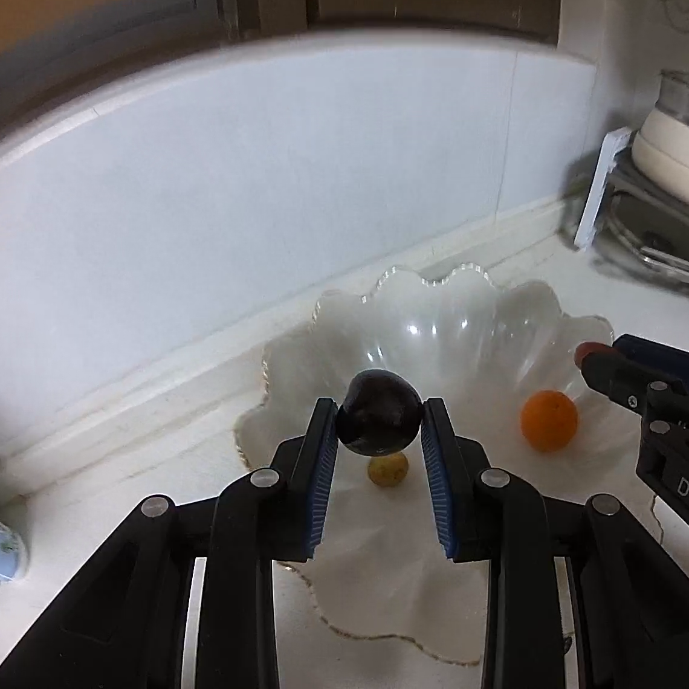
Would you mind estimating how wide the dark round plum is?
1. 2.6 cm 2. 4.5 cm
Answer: 1
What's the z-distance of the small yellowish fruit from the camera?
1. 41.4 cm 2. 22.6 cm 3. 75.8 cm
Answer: 2
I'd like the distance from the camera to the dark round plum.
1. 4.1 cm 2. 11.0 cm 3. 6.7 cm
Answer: 2
